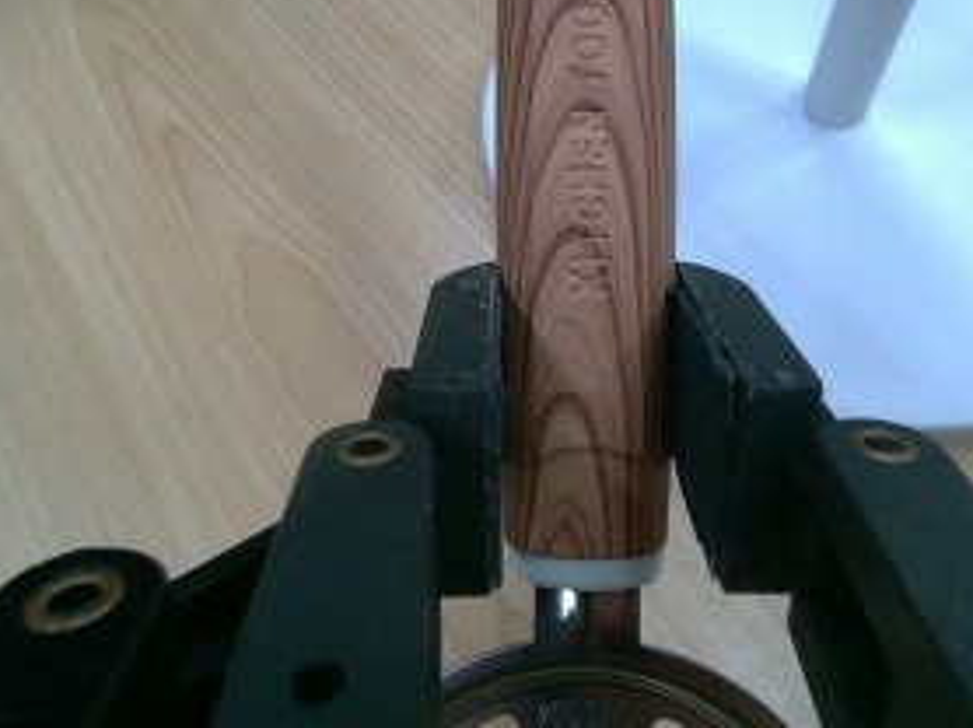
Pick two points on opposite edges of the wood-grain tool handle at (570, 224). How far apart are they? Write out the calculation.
Actual size ~ 2.2 cm
Edge pixels: (498, 224), (673, 224)
Size in the image = 673 - 498 = 175 px
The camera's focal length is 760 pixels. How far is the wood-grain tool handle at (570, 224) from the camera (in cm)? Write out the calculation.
Distance = focal length * actual size / size in the image = 760 * 2.2 / 175 = 9.6 cm
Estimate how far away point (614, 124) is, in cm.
9.3
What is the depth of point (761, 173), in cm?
21.3
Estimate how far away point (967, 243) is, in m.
0.198
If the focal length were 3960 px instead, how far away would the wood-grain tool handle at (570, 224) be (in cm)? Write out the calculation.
Distance = focal length * actual size / size in the image = 3960 * 2.2 / 175 = 49.8 cm
